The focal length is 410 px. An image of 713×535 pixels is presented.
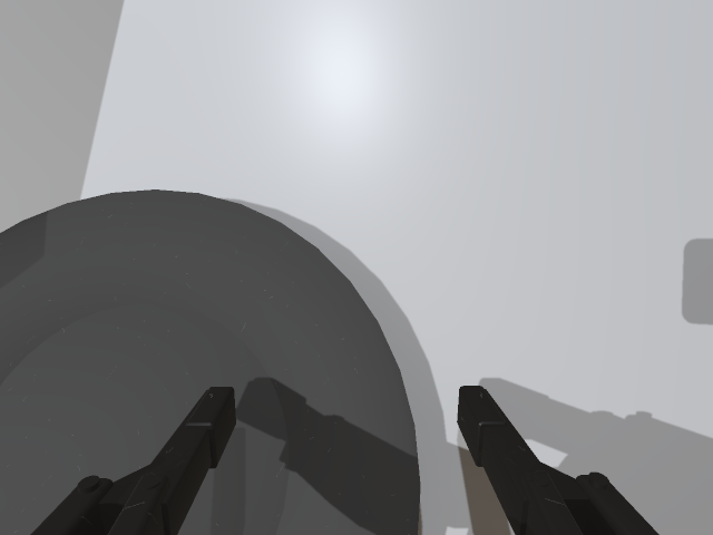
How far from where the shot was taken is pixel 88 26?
0.756 ft

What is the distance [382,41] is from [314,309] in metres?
0.150

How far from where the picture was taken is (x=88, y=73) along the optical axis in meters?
0.221

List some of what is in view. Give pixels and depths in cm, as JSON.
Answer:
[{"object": "plate", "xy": [179, 328], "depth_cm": 17.3}]

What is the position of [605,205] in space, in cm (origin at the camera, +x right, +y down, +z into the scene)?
(11.3, -2.8, 18.6)

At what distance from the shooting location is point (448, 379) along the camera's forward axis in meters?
0.166

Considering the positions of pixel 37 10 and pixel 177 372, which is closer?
pixel 177 372

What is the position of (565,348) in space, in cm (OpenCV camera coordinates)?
(8.6, 3.3, 16.8)

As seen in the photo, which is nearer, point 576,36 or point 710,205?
point 710,205

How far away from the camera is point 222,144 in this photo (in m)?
0.204

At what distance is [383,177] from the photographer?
195mm

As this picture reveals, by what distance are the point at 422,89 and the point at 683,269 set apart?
0.144 meters

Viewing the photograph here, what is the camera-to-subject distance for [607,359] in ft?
0.545

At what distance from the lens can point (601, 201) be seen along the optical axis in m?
0.186

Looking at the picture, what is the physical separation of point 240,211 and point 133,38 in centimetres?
13.6

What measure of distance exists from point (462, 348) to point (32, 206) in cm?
21.2

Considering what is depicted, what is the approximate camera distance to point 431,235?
0.607 feet

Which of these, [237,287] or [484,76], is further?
[484,76]
